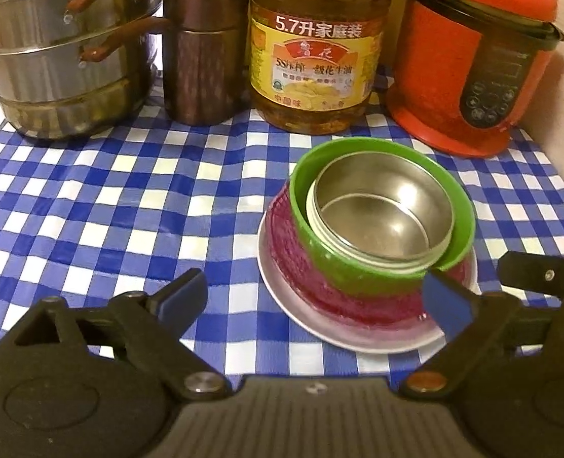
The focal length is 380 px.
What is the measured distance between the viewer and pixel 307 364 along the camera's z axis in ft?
0.98

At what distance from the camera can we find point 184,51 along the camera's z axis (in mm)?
421

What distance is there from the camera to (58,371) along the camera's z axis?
6.1 centimetres

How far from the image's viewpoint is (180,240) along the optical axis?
378mm

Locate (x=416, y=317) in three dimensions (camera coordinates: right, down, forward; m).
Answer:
(0.102, 0.071, 0.276)

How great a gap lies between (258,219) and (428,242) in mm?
176

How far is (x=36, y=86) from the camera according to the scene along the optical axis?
36.6 cm

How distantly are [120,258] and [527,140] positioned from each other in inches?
24.05

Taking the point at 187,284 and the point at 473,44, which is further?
the point at 473,44

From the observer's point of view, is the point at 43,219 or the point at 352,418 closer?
the point at 352,418

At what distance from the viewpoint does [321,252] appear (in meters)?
0.26

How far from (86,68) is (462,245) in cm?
44.1

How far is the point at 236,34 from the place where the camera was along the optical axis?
0.42 m

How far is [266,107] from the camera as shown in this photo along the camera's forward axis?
0.47 meters

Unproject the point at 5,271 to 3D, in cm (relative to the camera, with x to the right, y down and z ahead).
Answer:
(-29.1, 5.5, 31.8)

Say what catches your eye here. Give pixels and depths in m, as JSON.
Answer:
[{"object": "white plate", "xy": [361, 337], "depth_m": 0.278}, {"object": "blue-and-white checked tablecloth", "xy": [72, 206], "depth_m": 0.384}]

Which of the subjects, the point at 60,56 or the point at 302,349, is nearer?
the point at 302,349

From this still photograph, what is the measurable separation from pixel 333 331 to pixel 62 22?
412mm
